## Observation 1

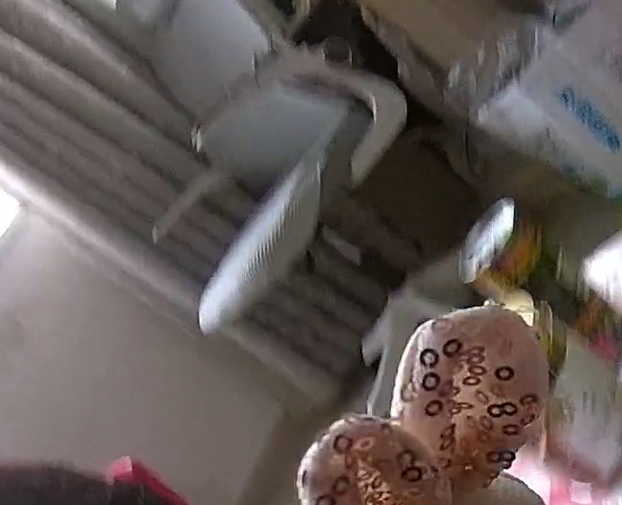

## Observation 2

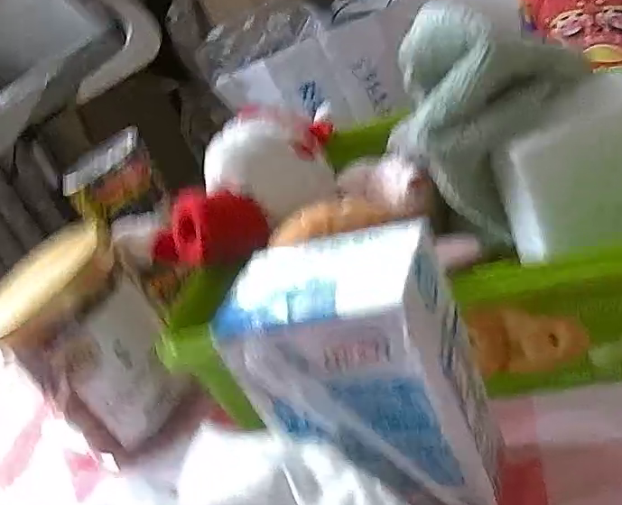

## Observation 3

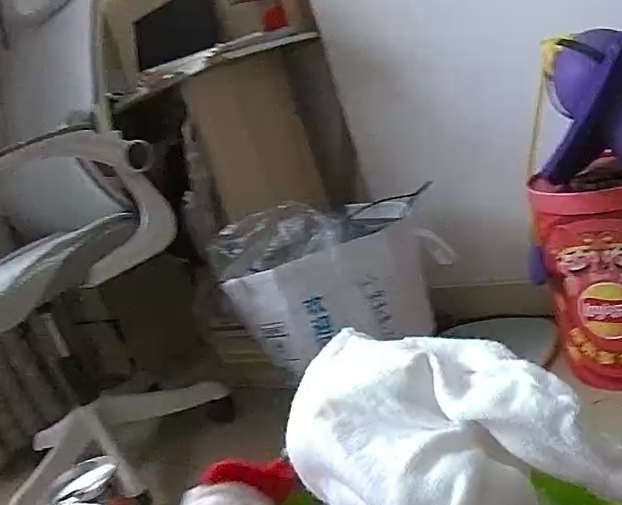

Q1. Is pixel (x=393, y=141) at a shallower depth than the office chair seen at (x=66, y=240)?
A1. Nope.

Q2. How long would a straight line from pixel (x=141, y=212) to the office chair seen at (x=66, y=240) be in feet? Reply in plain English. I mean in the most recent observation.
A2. The straight-line distance between pixel (x=141, y=212) and the office chair seen at (x=66, y=240) is 0.5 feet.

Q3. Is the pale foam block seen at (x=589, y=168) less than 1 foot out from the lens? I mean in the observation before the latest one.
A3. Yep.

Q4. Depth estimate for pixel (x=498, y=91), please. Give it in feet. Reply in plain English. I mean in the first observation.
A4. Pixel (x=498, y=91) sits 3.9 feet from the camera.

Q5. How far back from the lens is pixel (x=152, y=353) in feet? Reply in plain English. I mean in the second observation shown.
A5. In camera coordinates, pixel (x=152, y=353) has a depth of 1.2 feet.

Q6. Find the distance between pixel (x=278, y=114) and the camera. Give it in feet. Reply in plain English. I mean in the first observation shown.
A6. The z-distance from the camera to pixel (x=278, y=114) is 4.5 feet.

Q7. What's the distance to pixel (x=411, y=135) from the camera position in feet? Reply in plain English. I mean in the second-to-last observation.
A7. Relative to the camera, pixel (x=411, y=135) sits at a depth of 0.8 feet.

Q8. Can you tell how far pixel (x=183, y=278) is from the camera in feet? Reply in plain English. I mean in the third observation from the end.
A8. The z-distance from the camera to pixel (x=183, y=278) is 5.7 feet.

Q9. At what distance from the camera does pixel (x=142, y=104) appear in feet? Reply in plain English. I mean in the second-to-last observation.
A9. Pixel (x=142, y=104) is at a depth of 6.1 feet.

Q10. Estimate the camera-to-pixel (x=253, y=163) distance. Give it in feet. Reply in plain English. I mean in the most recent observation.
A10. In camera coordinates, pixel (x=253, y=163) has a depth of 4.6 feet.

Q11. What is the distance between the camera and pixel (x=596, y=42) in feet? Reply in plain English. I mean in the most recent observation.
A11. Looking through the camera, pixel (x=596, y=42) is about 2.9 feet away.

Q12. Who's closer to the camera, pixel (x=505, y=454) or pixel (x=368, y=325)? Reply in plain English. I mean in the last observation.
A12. Of pixel (x=505, y=454) and pixel (x=368, y=325), the shallower in depth is pixel (x=505, y=454).

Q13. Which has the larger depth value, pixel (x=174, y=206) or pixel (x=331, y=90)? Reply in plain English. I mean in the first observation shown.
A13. Between pixel (x=174, y=206) and pixel (x=331, y=90), the object deeper in the scene is pixel (x=174, y=206).

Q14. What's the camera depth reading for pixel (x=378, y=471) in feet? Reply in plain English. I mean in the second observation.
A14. The depth of pixel (x=378, y=471) is 0.7 feet.

